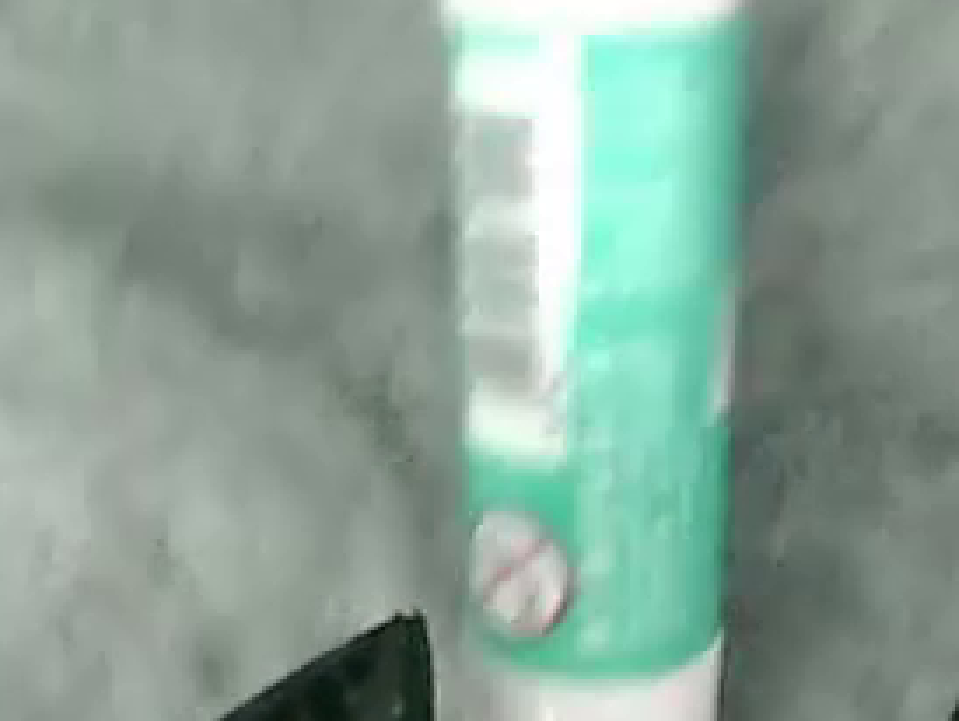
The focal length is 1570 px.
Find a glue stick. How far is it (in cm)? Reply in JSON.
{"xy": [593, 358], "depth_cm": 10.8}
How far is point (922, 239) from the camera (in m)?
0.122
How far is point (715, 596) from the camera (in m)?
0.123
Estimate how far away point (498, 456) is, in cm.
11.3
